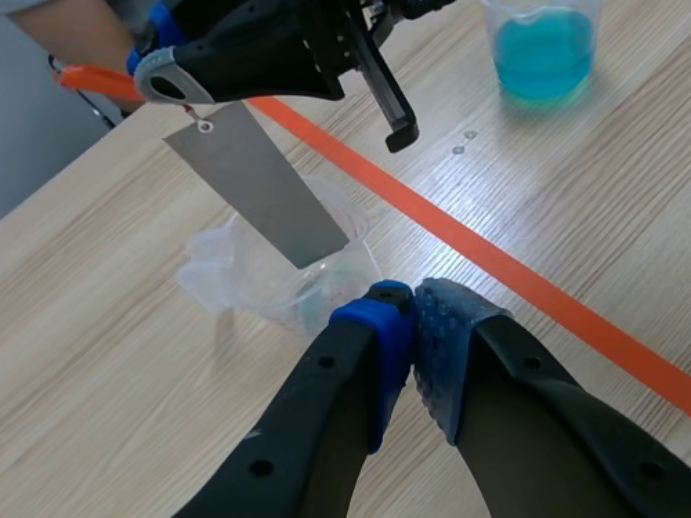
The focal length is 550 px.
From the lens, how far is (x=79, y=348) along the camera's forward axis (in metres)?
0.449

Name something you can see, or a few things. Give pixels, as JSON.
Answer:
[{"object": "clear beaker", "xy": [249, 278]}]

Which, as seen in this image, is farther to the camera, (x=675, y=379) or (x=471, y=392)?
(x=675, y=379)

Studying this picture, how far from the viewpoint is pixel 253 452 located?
7.0cm

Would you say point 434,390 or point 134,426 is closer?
point 434,390

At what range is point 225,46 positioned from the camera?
21.4cm

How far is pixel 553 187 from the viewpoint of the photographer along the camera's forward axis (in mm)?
393

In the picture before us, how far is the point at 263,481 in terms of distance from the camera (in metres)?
0.065

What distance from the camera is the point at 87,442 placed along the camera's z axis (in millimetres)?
399

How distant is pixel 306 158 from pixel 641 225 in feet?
0.900

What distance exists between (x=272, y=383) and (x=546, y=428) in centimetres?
32.0

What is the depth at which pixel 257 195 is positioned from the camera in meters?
0.265

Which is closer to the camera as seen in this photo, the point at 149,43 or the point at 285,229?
the point at 149,43

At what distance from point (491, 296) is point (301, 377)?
29.7 cm

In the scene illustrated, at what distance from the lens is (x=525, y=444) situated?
83 mm

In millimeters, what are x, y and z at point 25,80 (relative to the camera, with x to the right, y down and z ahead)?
(-508, -283, 891)

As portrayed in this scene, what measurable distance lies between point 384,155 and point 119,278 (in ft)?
0.824

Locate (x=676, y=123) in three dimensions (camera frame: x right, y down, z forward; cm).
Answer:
(24.4, -10.0, 38.9)
